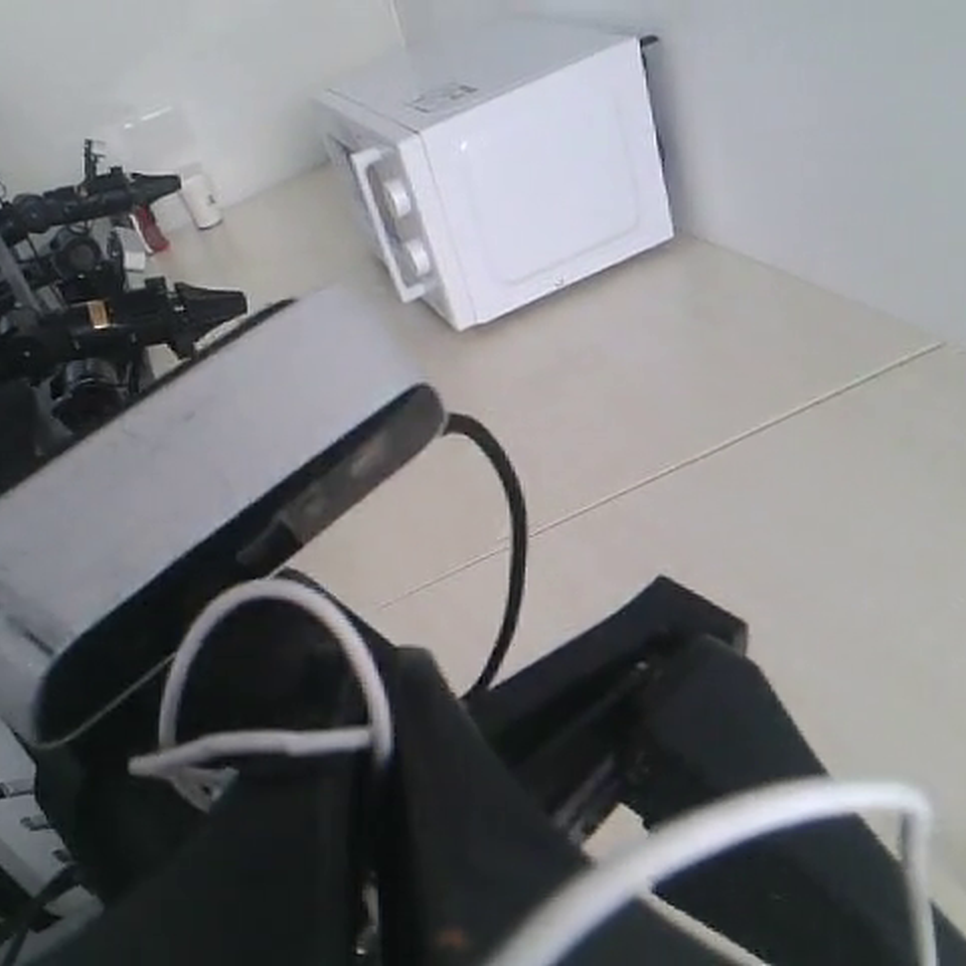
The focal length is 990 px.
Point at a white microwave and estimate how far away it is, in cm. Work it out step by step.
Pixel: (500, 172)
Edge pixels: (366, 219), (648, 92)
Span in pixels = sqrt((648 - 366)^2 + (219 - 92)^2) = 309 px
Real span: about 36.2 cm
Distance from the camera = focal length * real span / span in pixels = 990 * 36.2 / 309 = 116.0 cm
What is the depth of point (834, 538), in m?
0.74
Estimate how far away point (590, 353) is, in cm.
107.8
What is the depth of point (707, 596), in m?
0.73
